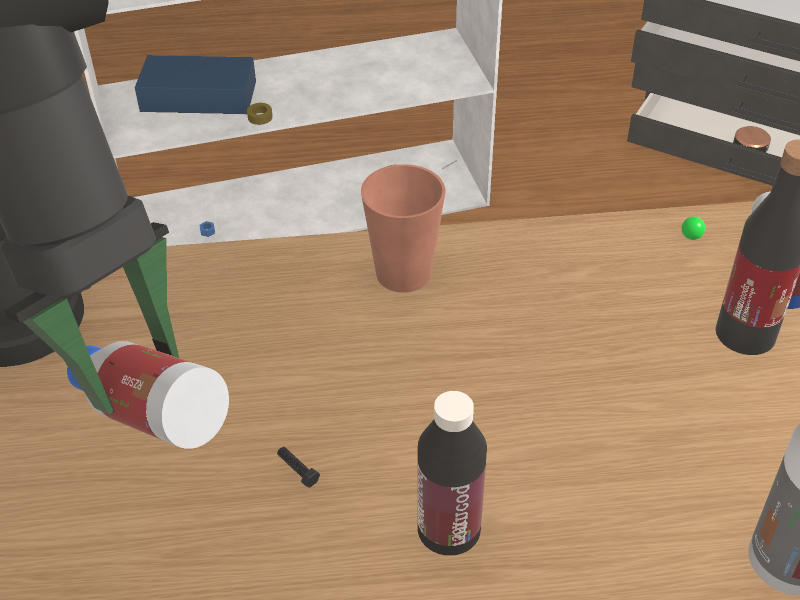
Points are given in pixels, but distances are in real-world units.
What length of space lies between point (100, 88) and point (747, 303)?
1.699 meters

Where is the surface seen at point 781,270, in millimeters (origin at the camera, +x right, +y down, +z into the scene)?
(351, -27, 1008)

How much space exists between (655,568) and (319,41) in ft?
7.880

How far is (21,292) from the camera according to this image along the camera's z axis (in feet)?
3.493

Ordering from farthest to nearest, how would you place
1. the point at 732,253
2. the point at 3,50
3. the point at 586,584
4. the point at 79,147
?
the point at 732,253 → the point at 586,584 → the point at 79,147 → the point at 3,50

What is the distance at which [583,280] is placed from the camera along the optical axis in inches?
45.98

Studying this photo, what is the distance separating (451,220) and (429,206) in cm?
140.1

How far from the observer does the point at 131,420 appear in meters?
0.652

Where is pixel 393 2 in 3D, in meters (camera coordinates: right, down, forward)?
(-0.019, -0.876, 3.229)

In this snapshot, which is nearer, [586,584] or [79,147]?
[79,147]

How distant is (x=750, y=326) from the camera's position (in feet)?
3.490

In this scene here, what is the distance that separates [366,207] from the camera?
3.564 feet

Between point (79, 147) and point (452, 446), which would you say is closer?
point (79, 147)

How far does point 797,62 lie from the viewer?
246.4cm

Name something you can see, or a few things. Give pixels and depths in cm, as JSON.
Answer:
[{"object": "bottle", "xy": [160, 393], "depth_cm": 62.9}]

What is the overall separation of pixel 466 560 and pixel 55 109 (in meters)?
0.535

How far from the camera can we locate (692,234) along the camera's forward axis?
3.925 ft

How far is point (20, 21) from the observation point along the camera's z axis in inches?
21.32
